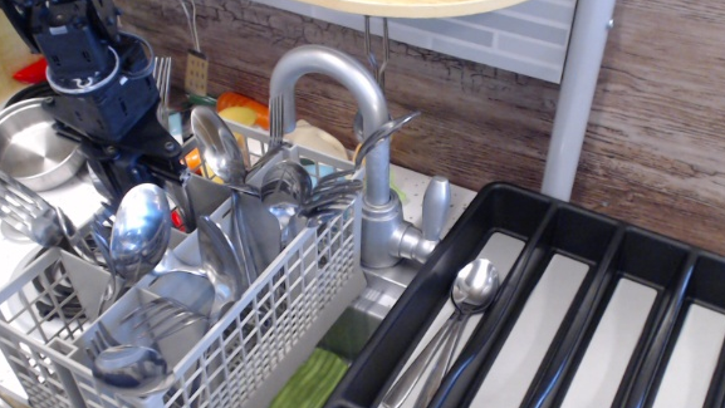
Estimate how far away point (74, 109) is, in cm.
44.8
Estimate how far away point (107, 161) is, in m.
0.488
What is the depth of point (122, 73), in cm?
43.8
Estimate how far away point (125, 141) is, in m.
0.456
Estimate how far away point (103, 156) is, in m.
0.480
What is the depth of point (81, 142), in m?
0.477
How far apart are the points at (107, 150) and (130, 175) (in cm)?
2.6
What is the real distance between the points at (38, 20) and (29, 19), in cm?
1.6
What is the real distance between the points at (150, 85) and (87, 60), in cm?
5.5
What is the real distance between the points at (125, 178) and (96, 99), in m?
0.064
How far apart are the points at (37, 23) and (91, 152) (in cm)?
9.7
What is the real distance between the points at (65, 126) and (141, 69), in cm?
7.6
